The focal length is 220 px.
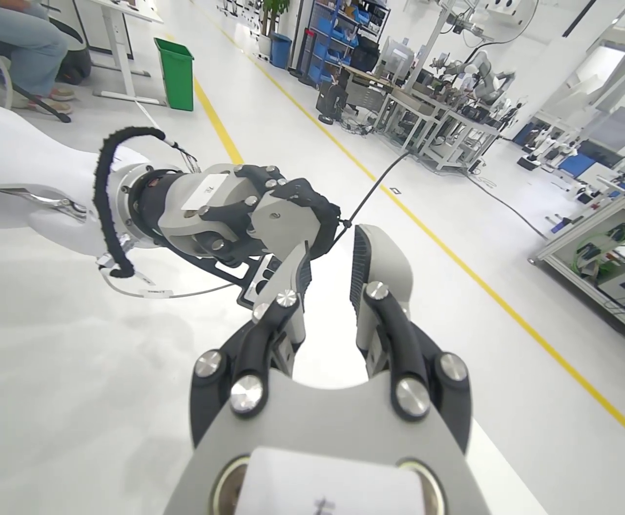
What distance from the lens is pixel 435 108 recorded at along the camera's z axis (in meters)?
3.415

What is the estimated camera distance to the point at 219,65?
11.517ft

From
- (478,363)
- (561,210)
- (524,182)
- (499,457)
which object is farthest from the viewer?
(524,182)

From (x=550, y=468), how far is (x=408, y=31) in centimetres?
659.5

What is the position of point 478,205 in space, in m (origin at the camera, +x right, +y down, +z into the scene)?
(2.193, -0.526, 3.226)

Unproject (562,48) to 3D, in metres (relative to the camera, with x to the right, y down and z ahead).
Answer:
(5.117, -4.259, 4.756)

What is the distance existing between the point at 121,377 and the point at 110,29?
9.711 ft

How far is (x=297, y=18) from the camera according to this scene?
4336mm

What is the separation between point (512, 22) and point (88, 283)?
803.7cm

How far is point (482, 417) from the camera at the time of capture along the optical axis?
1.133 metres

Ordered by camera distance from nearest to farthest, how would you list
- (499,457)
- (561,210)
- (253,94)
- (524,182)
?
1. (499,457)
2. (253,94)
3. (561,210)
4. (524,182)

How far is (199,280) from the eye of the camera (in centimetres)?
40.1

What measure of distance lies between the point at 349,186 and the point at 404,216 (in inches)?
26.57

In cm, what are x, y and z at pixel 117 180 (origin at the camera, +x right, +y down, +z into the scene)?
(-16.9, -4.8, 17.3)

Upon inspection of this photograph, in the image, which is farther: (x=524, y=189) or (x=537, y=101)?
(x=537, y=101)

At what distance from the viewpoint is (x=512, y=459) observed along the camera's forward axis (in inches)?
41.25

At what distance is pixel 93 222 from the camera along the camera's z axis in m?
0.177

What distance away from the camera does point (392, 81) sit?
3692mm

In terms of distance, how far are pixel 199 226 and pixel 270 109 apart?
3521 mm

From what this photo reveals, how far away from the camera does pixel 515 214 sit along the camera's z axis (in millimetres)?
3472

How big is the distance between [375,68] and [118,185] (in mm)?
4561

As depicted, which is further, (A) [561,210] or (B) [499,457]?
(A) [561,210]

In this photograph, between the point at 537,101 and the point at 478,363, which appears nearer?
the point at 478,363
